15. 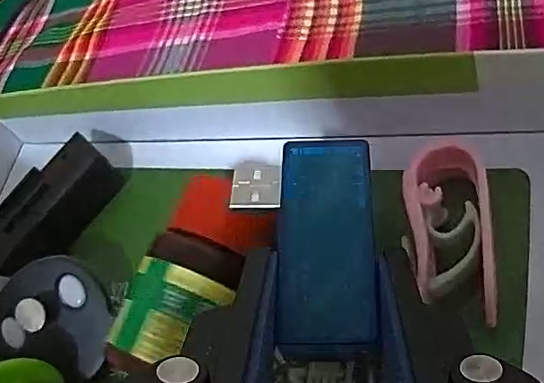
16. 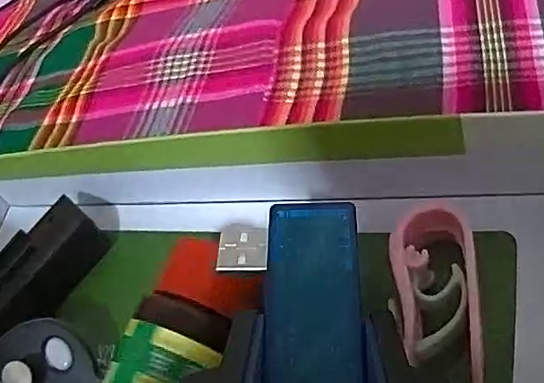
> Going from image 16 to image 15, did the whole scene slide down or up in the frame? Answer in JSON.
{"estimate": "up"}
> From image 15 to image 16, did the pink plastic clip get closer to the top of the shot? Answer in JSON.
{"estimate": "no"}
